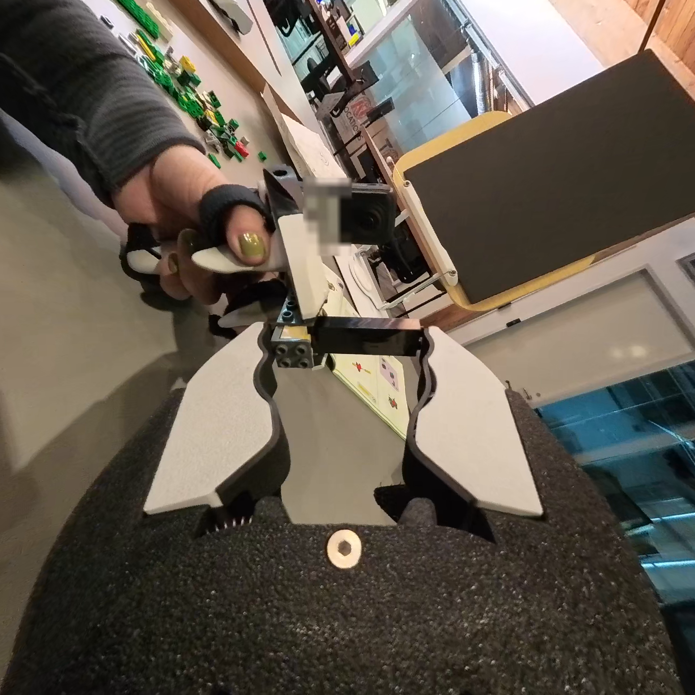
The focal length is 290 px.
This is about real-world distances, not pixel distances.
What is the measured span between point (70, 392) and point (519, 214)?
0.600m

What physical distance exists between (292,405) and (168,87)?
0.369 meters

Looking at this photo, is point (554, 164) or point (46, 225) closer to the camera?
point (46, 225)

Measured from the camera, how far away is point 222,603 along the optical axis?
0.043 meters

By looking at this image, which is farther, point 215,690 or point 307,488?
point 307,488

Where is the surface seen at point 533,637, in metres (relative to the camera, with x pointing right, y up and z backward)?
(0.026, -0.040, -0.041)

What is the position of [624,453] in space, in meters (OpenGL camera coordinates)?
(2.936, -1.124, -3.085)

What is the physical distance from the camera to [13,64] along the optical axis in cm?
13.9

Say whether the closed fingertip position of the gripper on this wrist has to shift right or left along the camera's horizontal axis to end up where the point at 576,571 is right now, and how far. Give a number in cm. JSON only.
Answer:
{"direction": "right", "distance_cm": 3.9}

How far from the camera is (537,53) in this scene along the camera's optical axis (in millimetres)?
3434

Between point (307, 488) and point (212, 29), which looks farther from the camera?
point (212, 29)

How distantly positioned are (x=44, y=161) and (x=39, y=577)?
221 mm

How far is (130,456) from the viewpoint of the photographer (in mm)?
69

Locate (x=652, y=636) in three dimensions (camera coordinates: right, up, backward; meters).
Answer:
(0.046, -0.043, -0.044)

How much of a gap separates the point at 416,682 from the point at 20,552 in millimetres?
152

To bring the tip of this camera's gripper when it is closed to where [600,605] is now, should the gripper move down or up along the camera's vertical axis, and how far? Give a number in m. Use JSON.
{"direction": "down", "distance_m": 0.051}

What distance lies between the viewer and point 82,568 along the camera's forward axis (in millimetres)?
50

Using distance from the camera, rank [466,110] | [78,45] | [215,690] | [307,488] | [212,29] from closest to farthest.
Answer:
[215,690] → [78,45] → [307,488] → [212,29] → [466,110]

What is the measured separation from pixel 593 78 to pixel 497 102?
4789 millimetres

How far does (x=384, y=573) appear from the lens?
4.7 cm

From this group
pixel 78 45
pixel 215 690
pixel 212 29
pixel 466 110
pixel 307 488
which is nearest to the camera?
pixel 215 690

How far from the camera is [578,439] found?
3220 mm

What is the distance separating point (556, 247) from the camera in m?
0.469

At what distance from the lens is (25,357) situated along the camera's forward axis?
132 mm

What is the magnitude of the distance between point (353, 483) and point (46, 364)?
0.825 feet

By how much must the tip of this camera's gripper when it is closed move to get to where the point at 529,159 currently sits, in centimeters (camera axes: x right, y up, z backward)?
(31.2, 31.3, -35.7)

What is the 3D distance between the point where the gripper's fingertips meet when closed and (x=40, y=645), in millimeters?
122
